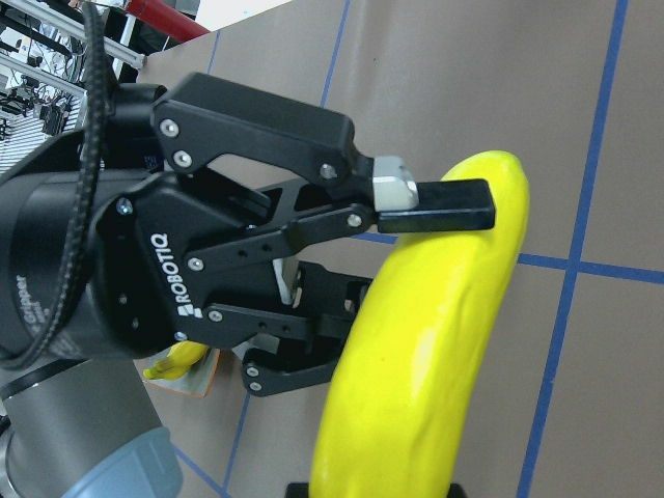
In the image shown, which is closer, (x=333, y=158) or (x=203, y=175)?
(x=333, y=158)

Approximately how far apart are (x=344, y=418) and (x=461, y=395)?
3.3 cm

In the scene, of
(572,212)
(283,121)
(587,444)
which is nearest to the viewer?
(283,121)

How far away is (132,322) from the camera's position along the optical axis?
15.9 cm

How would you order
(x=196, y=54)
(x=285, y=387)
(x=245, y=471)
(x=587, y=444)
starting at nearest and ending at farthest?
(x=285, y=387) → (x=587, y=444) → (x=245, y=471) → (x=196, y=54)

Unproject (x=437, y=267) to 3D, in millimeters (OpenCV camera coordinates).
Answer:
(32, 6, 144)

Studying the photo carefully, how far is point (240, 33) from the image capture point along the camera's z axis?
95.1cm

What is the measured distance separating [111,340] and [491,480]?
0.398 metres

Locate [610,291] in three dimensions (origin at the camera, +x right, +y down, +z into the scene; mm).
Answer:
(235, 37, 403)

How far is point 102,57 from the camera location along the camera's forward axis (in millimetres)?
142

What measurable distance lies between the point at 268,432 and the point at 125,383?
1.394ft

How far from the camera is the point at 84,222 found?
0.145m

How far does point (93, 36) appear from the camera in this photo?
0.466 feet

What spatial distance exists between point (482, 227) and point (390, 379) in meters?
0.053

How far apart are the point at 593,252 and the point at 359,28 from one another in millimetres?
471

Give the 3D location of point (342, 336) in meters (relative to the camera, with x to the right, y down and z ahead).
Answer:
(0.004, 0.033, 0.178)

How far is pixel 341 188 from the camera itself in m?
0.134

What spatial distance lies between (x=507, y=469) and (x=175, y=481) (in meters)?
0.297

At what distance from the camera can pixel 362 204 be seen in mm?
145

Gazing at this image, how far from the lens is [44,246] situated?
155 mm

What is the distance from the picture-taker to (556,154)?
0.460 m

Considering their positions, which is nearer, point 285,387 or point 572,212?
point 285,387

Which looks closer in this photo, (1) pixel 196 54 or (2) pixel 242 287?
(2) pixel 242 287
